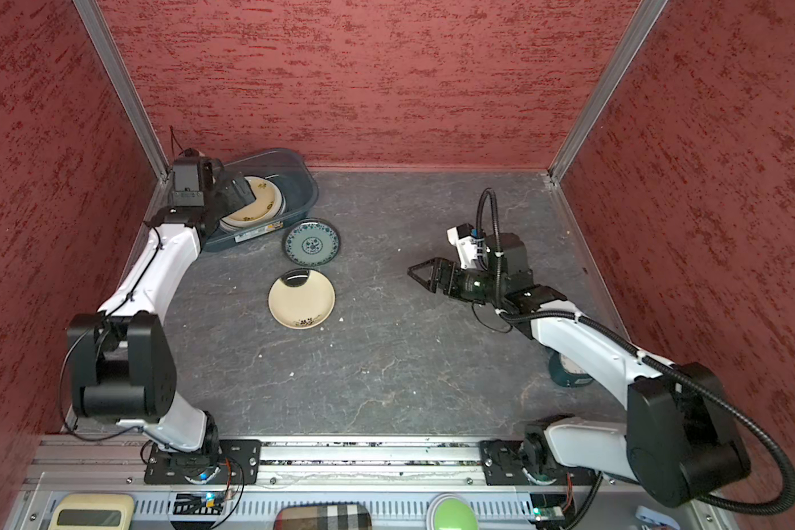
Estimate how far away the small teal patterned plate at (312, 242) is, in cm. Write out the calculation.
Endpoints: (286, 229), (337, 254)
True size ≈ 15.1 cm
Size in pixels = √((337 - 286)² + (254 - 229)²) = 57 px
Focal length ≈ 410 px
Distance from the camera = focal length · true size / size in pixels = 410 · 15.1 / 57 = 108.6 cm
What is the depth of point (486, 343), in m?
0.909
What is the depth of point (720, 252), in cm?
74.3
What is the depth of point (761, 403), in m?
0.663
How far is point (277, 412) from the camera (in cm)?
81.4
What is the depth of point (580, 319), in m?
0.562
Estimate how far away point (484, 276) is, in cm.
74.8
